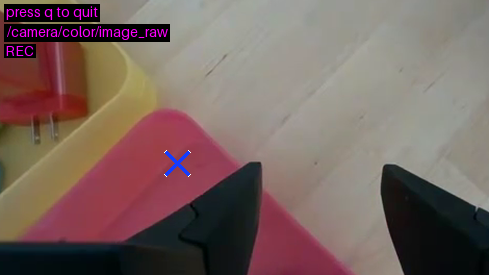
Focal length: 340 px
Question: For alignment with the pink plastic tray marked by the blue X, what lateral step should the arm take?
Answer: 8.9 cm left

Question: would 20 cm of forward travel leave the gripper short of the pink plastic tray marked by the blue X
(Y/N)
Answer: N

